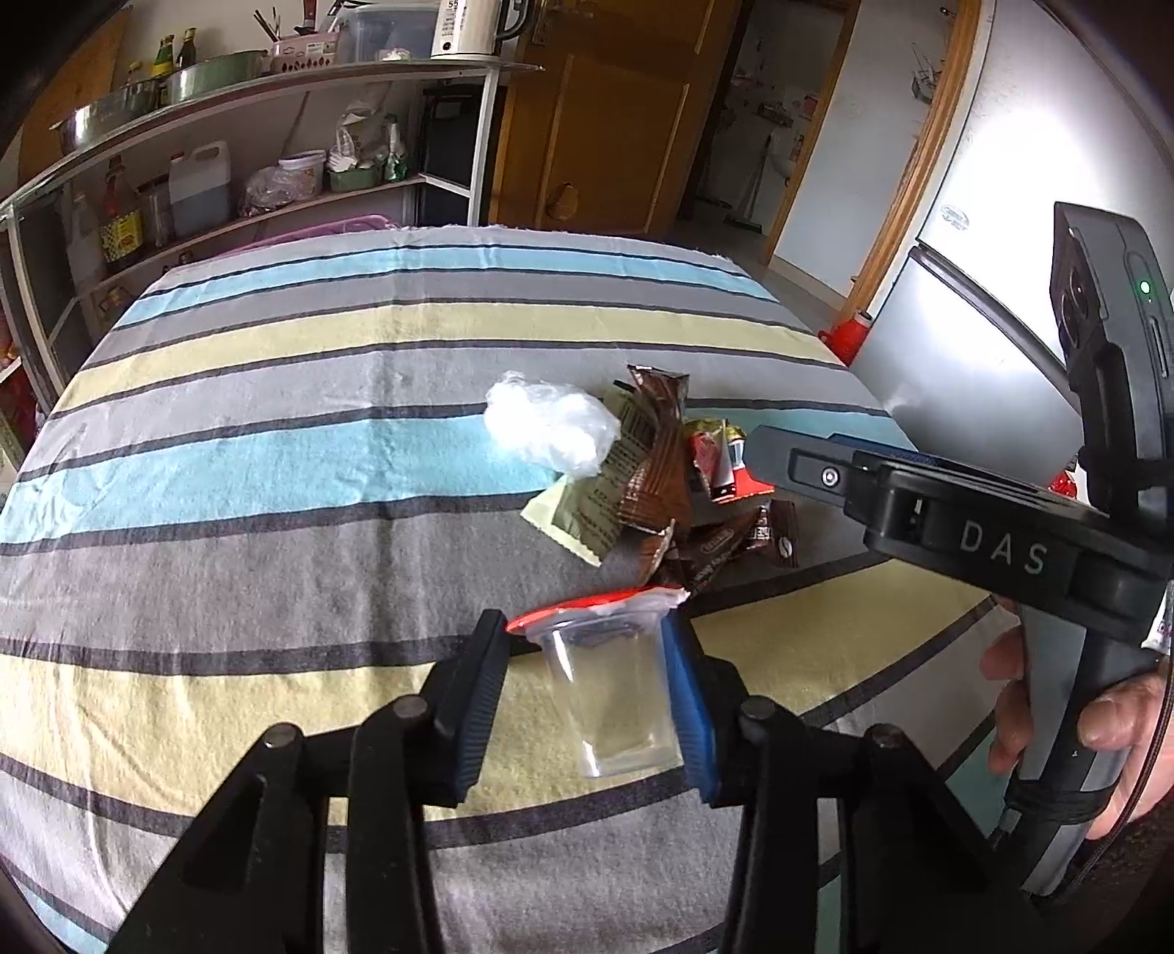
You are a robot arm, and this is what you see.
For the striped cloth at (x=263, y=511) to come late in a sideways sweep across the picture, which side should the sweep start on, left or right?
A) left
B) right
B)
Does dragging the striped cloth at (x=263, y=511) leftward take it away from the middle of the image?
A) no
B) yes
B)
